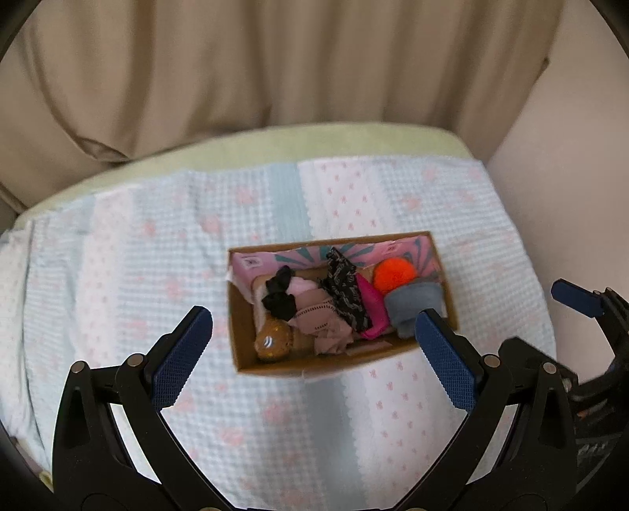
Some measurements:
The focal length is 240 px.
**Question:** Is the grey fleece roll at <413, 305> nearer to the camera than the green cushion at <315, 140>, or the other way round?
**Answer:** the grey fleece roll

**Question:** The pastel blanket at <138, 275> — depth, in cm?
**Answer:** 37 centimetres

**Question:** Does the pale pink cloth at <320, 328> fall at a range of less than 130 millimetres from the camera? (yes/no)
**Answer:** no

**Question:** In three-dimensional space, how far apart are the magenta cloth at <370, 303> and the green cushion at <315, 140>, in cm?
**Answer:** 38 centimetres

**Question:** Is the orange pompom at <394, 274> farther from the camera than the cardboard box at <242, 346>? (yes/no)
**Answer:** yes

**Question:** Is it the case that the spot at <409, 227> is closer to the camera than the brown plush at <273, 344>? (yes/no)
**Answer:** no

